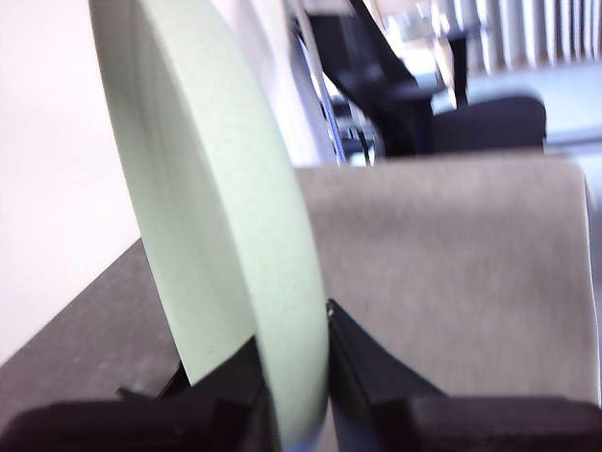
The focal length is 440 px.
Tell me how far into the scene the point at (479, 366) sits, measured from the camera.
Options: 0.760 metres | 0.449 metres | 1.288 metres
0.449 metres
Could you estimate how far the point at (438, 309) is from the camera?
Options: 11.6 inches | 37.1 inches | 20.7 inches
20.7 inches
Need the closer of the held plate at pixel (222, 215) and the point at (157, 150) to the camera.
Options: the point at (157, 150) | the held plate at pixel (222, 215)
the held plate at pixel (222, 215)
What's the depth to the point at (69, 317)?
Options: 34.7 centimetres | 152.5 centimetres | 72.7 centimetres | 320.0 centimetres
72.7 centimetres
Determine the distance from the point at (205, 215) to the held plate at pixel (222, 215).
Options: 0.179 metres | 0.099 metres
0.099 metres
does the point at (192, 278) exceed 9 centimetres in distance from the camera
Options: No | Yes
Yes
